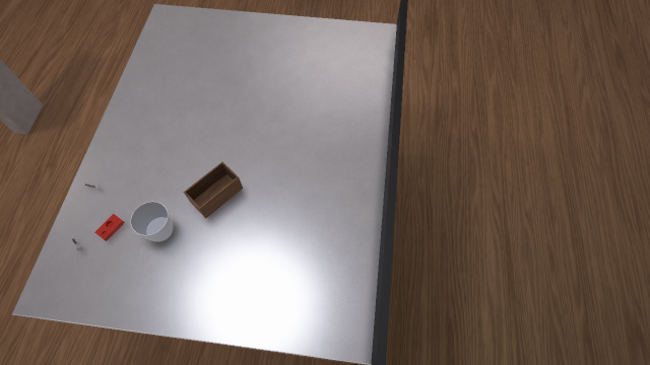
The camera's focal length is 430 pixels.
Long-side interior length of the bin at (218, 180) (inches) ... 4.8 in
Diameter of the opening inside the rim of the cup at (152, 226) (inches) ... 3.5 in
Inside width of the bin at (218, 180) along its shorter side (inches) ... 2.4 in
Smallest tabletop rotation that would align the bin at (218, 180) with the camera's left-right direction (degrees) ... 45°
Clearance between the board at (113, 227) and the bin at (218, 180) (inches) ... 6.9 in
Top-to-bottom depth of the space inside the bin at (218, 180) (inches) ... 2.3 in
